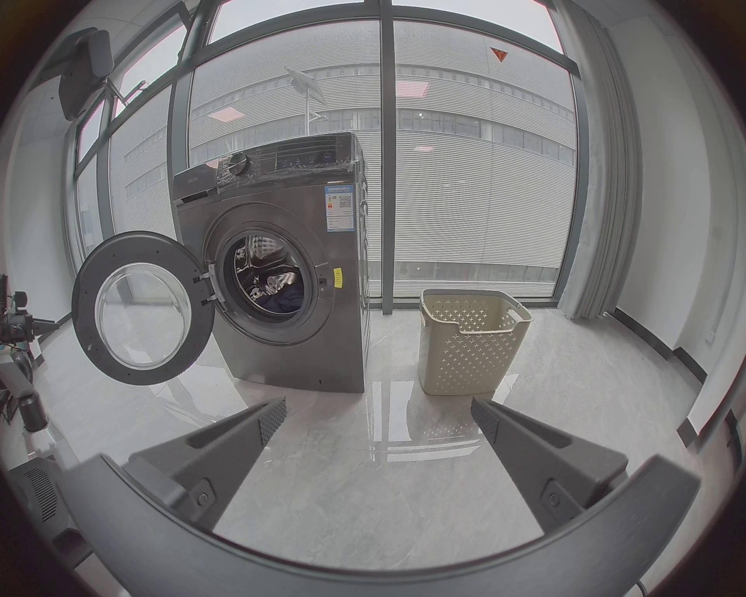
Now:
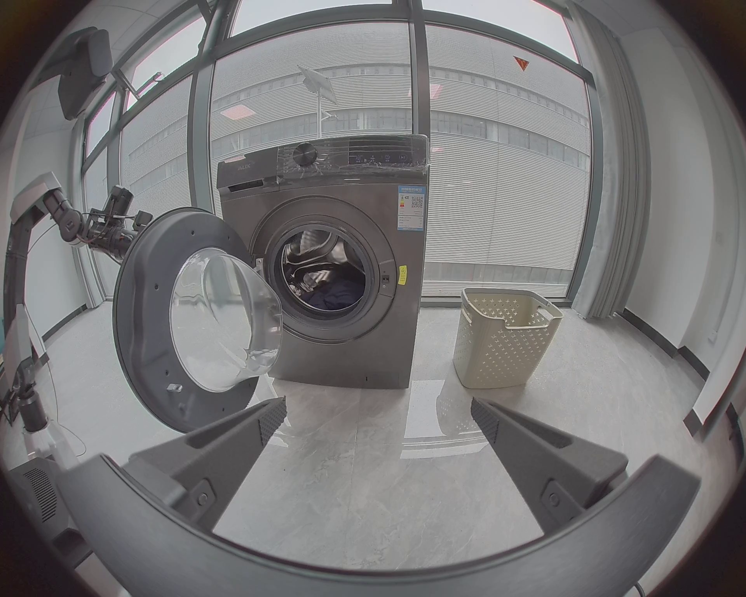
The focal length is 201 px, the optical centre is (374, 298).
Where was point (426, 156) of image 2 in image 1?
[352, 153]
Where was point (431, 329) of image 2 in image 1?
[401, 331]
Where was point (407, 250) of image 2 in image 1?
[340, 251]
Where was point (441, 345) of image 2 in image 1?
[408, 348]
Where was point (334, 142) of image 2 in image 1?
[264, 149]
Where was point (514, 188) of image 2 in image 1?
[490, 183]
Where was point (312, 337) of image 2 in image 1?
[264, 340]
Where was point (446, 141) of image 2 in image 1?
[415, 137]
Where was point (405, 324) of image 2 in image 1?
[348, 327]
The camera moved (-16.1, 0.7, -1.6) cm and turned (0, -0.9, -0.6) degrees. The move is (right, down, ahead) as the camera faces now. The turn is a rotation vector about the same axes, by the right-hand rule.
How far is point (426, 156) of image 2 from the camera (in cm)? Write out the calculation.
In image 1: (352, 153)
Lens distortion: too large to triangulate
Depth ≈ 40.2 cm
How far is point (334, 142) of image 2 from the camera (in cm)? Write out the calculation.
In image 1: (264, 149)
Lens distortion: too large to triangulate
Depth ≈ 40.0 cm
